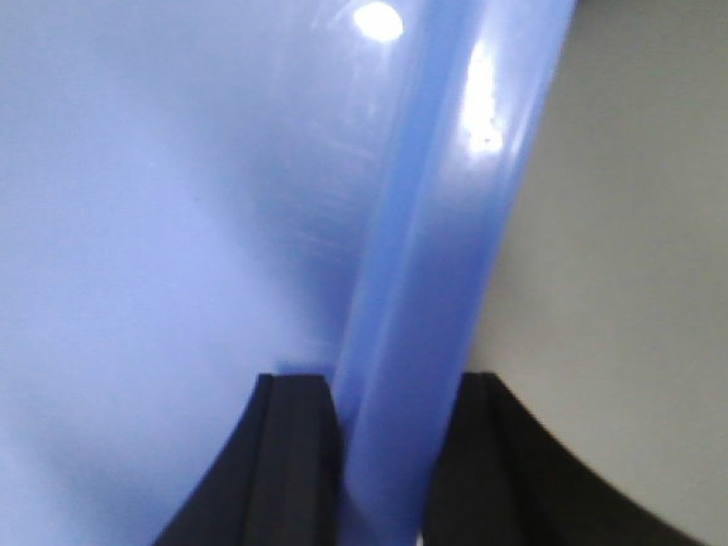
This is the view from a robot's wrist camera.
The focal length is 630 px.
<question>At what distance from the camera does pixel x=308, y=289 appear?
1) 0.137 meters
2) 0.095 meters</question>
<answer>1</answer>
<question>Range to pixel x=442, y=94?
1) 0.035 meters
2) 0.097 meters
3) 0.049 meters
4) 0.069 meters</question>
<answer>2</answer>
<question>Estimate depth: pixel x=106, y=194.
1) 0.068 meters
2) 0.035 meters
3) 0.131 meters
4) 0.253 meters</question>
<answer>3</answer>
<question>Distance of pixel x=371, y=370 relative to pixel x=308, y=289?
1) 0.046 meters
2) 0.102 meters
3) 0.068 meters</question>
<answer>1</answer>
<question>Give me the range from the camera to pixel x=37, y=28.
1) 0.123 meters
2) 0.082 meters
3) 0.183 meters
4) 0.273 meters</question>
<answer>1</answer>
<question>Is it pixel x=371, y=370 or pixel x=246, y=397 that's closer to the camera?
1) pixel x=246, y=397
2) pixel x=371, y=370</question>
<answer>2</answer>
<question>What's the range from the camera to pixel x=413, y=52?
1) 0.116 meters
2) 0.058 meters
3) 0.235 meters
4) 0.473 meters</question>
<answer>1</answer>
